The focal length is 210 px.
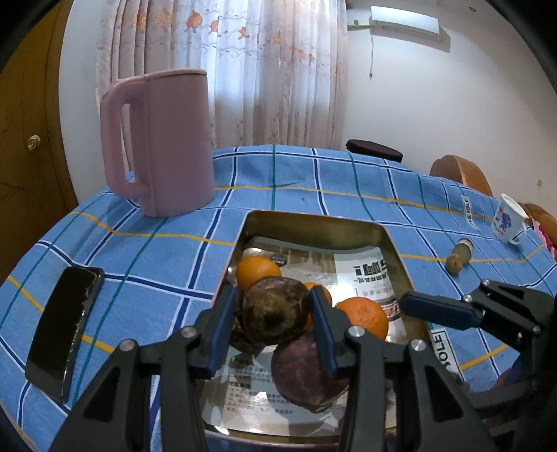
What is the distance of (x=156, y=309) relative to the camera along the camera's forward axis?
0.161 meters

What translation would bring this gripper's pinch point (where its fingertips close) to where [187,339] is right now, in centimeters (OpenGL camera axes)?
(-3.2, -0.4, 6.0)

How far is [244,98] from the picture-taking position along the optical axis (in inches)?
40.61

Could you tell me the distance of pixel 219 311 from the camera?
3.64 inches

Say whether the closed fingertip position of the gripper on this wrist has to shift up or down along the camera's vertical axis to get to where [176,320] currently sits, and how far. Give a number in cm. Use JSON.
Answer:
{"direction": "down", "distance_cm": 3.5}

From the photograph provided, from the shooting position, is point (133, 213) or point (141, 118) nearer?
point (141, 118)

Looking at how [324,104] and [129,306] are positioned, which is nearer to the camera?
[129,306]

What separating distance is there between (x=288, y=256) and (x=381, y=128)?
8.324ft

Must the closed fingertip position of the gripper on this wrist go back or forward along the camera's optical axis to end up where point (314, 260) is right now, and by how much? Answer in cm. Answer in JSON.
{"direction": "forward", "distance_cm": 9.5}

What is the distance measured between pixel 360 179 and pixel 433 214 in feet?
0.556

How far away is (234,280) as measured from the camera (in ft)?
0.545

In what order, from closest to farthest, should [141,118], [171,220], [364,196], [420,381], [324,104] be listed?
[420,381] < [141,118] < [171,220] < [364,196] < [324,104]

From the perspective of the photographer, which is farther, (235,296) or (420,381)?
(235,296)

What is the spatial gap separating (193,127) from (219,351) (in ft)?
0.909

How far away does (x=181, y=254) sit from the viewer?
0.721ft

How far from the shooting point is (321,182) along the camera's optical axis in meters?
0.368

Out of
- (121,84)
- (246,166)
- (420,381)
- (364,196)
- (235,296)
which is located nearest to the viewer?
(420,381)

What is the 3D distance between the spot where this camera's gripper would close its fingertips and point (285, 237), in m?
0.111

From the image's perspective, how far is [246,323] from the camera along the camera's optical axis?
0.106 m

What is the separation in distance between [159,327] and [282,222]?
0.515ft

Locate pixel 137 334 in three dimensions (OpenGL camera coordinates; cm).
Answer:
(-11.2, -8.0, -13.7)

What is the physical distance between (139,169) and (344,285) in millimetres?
297

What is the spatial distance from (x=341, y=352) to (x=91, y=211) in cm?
36.3

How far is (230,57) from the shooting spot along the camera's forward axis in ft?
2.680

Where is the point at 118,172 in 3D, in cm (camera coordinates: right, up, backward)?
(-18.6, 7.9, -19.9)

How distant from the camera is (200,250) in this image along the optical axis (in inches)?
8.94

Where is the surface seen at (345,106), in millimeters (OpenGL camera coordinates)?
(853, 1538, -2033)
